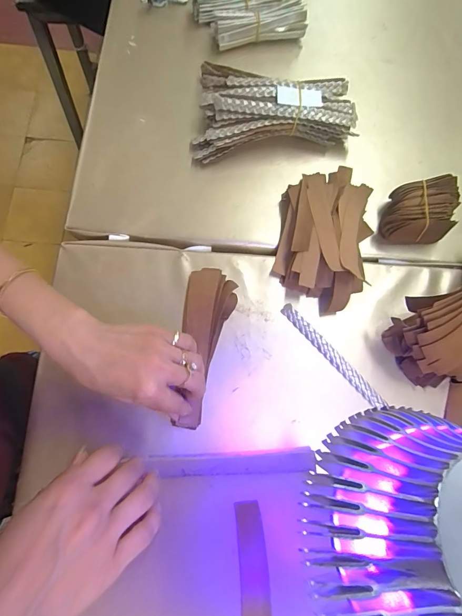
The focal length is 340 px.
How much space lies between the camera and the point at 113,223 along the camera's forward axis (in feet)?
1.33

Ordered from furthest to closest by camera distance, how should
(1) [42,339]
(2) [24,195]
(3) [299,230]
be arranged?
1. (2) [24,195]
2. (3) [299,230]
3. (1) [42,339]

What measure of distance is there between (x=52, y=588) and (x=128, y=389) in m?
0.13

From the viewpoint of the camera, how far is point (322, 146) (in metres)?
0.43

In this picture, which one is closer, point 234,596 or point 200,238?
point 234,596

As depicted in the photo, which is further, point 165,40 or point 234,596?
point 165,40

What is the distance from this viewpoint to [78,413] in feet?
1.17

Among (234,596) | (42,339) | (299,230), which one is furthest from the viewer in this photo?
(299,230)

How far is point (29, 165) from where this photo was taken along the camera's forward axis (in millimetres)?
1167

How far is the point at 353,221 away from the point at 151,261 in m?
0.23

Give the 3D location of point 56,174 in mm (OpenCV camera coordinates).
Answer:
(-595, -455, 1157)

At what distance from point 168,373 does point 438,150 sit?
1.440 feet

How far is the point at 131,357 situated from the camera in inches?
11.24

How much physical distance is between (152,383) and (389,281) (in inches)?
11.51

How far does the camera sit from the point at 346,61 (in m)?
0.46

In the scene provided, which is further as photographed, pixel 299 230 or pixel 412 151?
pixel 412 151

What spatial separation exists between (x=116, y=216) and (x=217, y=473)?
0.31 m

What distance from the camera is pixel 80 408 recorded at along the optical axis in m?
0.36

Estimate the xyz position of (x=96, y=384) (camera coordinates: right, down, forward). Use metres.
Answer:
(-0.114, 0.064, 0.287)

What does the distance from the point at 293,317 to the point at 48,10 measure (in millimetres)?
839

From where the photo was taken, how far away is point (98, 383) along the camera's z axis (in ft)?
0.94

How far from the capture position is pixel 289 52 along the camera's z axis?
463 mm

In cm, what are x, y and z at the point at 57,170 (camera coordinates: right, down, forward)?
(-59.3, -46.9, 116.0)
